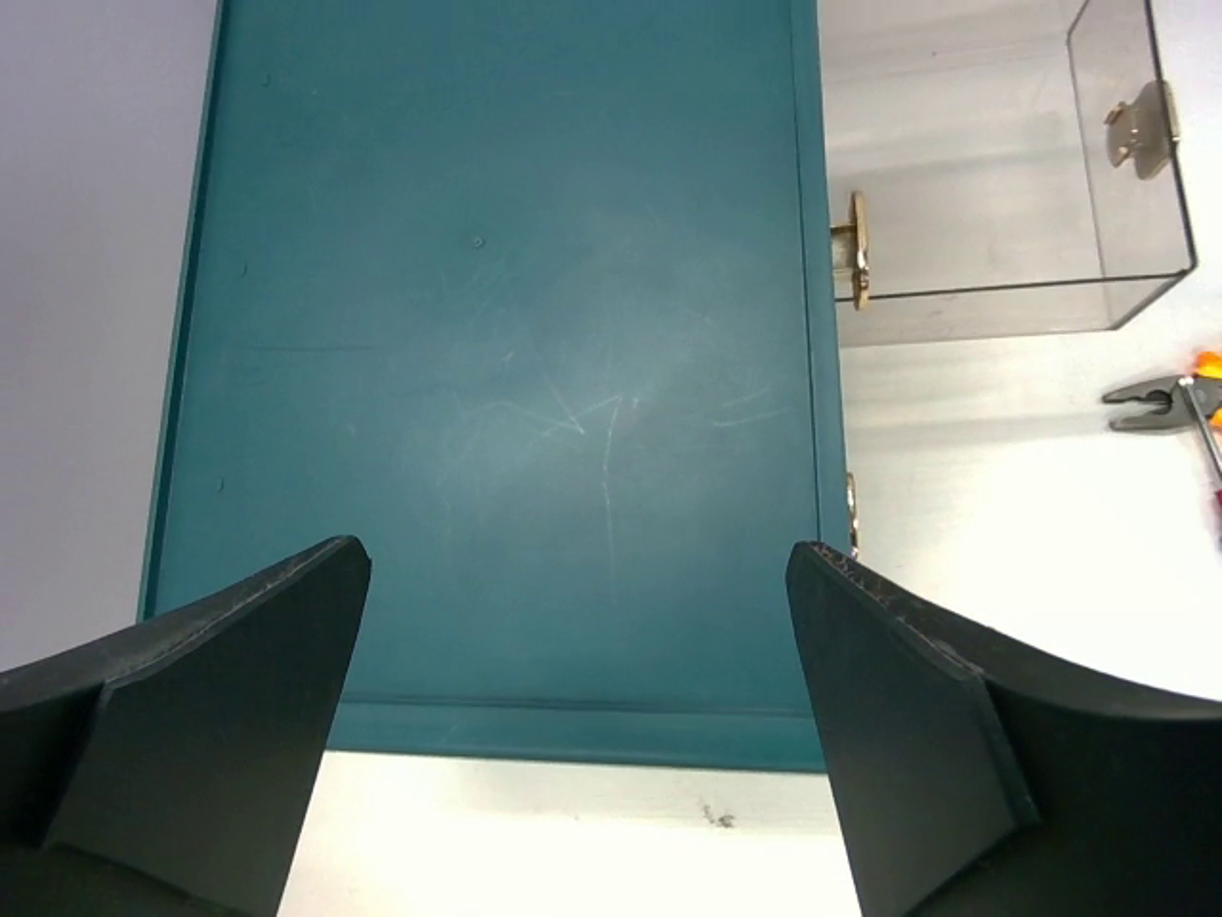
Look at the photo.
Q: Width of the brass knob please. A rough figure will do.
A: Roughly 0.03m.
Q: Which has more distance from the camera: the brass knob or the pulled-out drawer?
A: It's the pulled-out drawer.
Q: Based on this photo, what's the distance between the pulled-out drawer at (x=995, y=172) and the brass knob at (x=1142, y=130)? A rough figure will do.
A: 0.13m or so.
